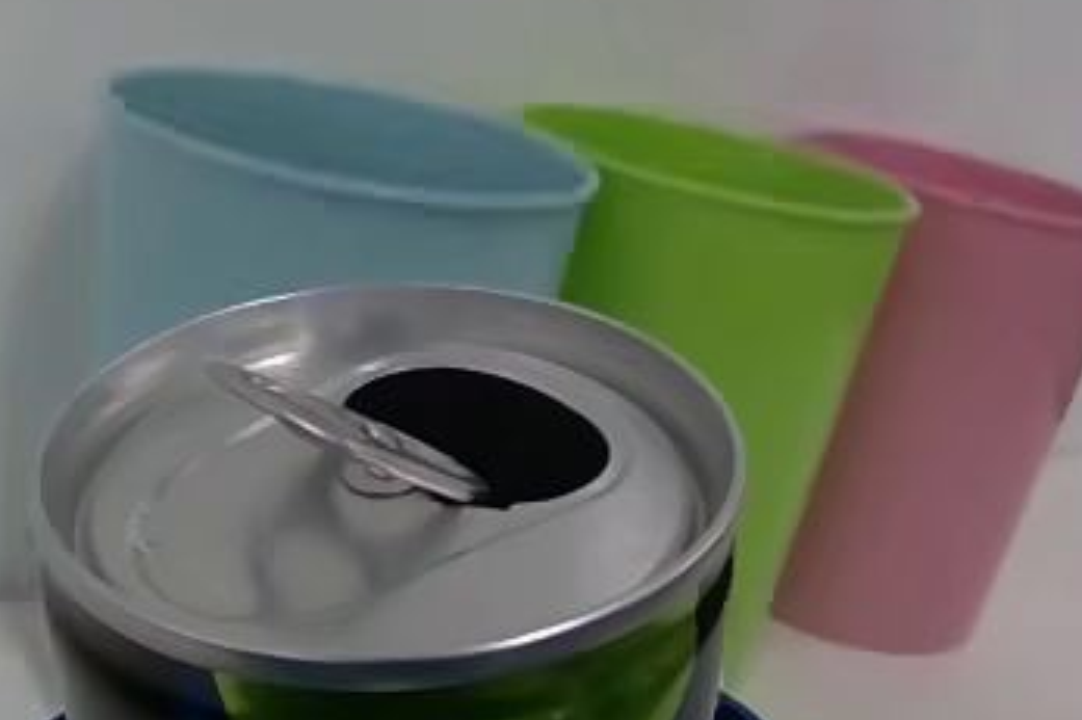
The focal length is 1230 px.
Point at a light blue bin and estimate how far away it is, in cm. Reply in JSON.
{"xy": [191, 188], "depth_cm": 34.2}
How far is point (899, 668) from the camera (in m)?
0.58
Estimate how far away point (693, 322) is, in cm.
44.1
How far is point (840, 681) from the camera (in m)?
0.56
